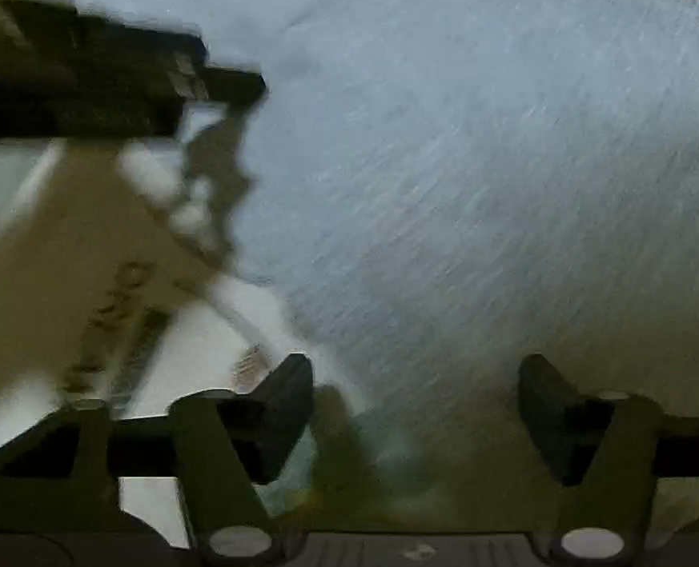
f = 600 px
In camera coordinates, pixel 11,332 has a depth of 8.3 inches.
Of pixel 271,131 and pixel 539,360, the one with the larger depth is pixel 271,131.
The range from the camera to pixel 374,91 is 7.9 inches.
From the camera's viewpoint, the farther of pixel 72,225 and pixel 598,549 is pixel 72,225.
